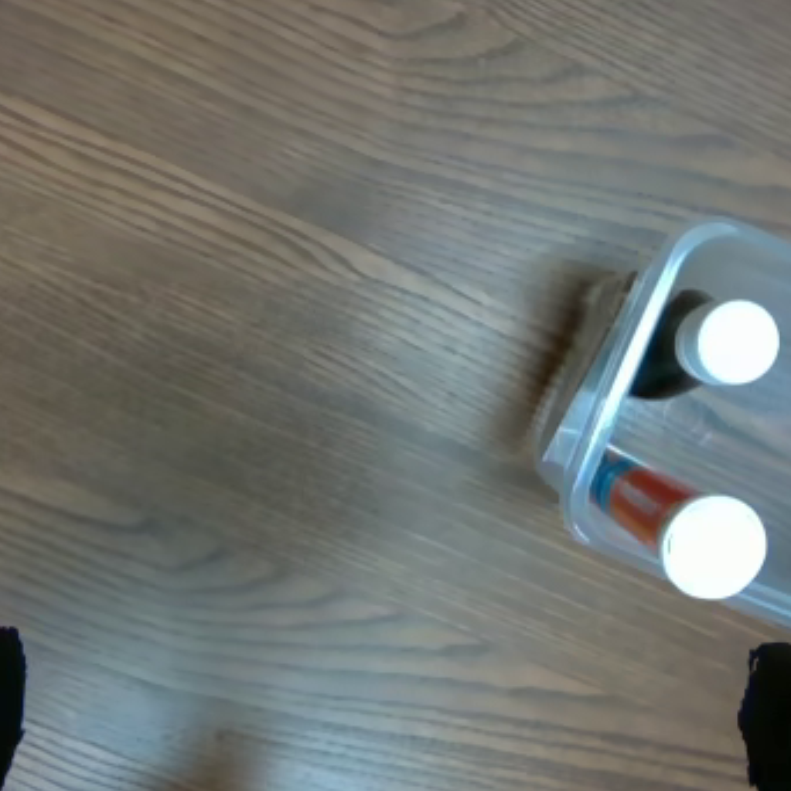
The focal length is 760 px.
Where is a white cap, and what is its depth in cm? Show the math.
Pixel: (715, 543)
Edge pixels: (662, 547), (766, 547)
Size in pixels = 766 − 662 = 104 px
True size ≈ 3.4 cm
Depth = focal length × true size ÷ size in pixels = 760 × 3.4 ÷ 104 = 24.8 cm
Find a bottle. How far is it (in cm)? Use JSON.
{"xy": [715, 339], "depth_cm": 26.1}
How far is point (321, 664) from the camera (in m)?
0.380
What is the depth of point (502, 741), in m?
0.390
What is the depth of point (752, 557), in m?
0.241
